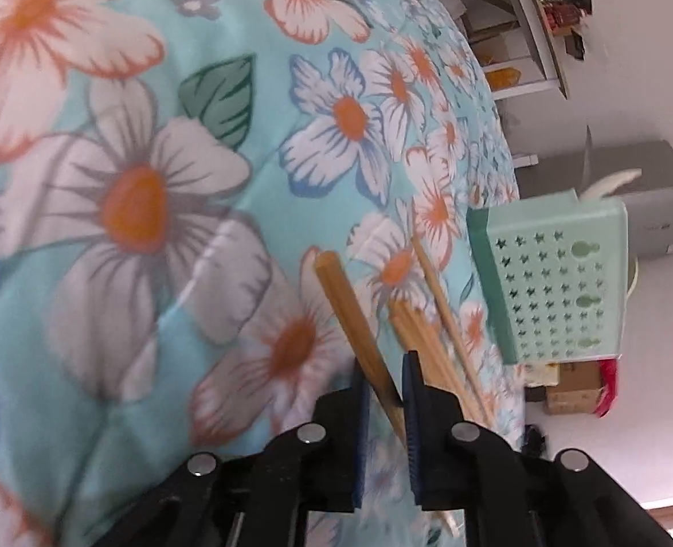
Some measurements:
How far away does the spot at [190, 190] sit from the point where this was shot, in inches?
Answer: Depth: 2.9 inches.
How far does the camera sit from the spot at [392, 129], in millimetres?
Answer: Roughly 154 millimetres.
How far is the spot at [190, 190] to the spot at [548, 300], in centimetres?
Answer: Close to 30.3 centimetres.
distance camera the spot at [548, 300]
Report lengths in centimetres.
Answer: The camera is 27.5 centimetres from the spot at [548, 300].
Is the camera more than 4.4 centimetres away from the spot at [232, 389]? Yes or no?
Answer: Yes
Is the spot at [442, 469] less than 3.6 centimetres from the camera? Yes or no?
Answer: No
